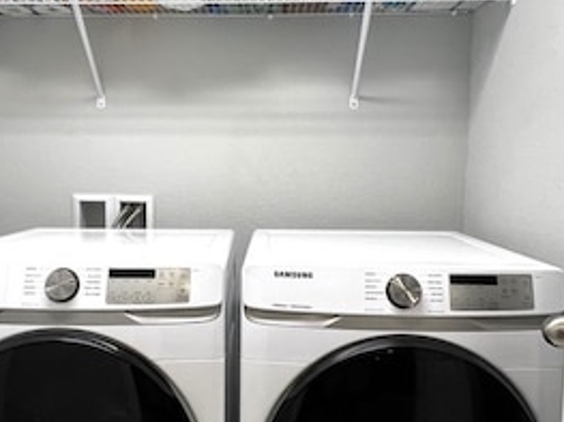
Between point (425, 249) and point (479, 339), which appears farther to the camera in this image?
point (425, 249)

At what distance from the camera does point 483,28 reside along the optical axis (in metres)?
1.78

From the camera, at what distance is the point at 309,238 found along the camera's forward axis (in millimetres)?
1525

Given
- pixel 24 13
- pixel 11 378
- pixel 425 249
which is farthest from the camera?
pixel 24 13

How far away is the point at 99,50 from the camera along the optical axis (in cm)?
182

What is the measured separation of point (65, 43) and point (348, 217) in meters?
1.15

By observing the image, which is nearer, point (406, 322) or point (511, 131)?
point (406, 322)

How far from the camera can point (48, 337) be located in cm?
105

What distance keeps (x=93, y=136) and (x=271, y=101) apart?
63 centimetres

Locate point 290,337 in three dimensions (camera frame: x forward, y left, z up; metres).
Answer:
(1.10, -0.01, -0.26)

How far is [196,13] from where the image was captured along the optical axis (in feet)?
5.87

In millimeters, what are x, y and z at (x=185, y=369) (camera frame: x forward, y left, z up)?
(1081, 205, -328)

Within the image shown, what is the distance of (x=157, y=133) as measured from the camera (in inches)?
73.1

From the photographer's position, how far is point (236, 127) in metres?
1.87

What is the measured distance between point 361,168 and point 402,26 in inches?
19.1

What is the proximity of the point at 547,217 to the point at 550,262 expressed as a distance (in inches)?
4.4

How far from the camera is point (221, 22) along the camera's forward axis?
6.00 ft

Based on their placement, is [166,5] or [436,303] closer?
[436,303]

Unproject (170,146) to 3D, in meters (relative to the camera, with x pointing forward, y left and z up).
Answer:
(1.86, 0.40, 0.22)

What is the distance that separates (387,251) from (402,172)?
0.63m

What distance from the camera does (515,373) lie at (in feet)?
3.66

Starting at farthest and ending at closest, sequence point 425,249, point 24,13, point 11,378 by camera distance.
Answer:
point 24,13 > point 425,249 > point 11,378

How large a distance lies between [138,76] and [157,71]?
0.23 feet
